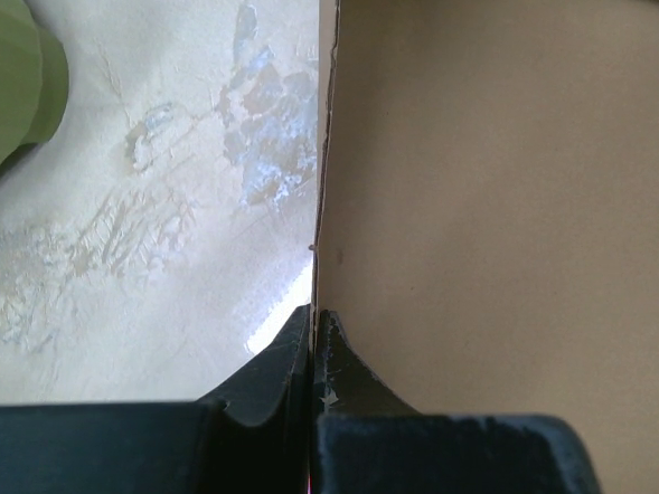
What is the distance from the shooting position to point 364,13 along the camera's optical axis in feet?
0.594

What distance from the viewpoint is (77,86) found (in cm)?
27.9

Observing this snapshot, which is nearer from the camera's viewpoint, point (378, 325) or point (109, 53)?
point (378, 325)

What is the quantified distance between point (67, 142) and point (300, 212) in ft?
0.534

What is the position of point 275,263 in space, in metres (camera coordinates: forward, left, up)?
(0.256, 0.031, -0.009)

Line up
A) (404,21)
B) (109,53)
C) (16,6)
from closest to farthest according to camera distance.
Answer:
1. (404,21)
2. (16,6)
3. (109,53)

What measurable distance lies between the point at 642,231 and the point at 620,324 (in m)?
0.045

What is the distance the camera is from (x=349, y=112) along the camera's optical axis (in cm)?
18.0

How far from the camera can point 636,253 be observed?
0.198 meters

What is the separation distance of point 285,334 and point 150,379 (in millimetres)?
202

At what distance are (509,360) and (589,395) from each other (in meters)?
0.043

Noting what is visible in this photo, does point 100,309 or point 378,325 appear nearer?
point 378,325

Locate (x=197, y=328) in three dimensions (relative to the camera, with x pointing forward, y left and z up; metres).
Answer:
(0.269, 0.081, -0.050)

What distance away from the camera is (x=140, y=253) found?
0.902 ft

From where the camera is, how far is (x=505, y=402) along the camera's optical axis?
0.195 m

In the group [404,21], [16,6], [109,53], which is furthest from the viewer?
[109,53]

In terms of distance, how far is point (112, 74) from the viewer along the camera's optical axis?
273 mm

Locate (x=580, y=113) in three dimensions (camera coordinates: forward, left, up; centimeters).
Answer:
(19.6, -11.6, 6.2)

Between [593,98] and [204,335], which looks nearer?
[593,98]

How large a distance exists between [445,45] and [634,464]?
214 millimetres

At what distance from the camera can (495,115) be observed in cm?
19.0

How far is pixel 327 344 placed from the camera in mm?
107

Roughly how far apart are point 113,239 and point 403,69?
20.6 cm
